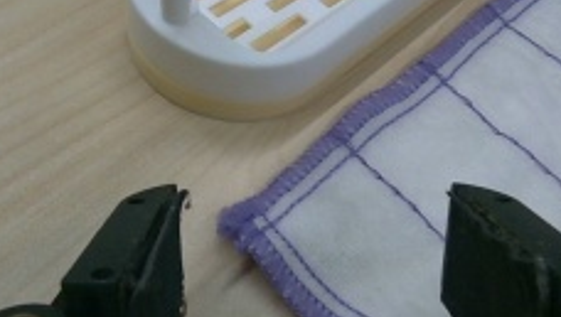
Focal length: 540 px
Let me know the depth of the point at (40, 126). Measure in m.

Approx. 0.148 meters

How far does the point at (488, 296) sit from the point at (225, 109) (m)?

Approx. 0.093 meters

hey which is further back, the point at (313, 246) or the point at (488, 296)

The point at (313, 246)

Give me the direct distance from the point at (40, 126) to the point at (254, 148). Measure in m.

Approx. 0.060 meters

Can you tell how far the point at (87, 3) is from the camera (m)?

Approx. 0.174 meters

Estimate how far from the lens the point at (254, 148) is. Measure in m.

Approx. 0.156 meters

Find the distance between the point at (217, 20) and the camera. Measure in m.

Approx. 0.162 meters

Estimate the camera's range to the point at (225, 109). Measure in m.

Approx. 0.154 meters

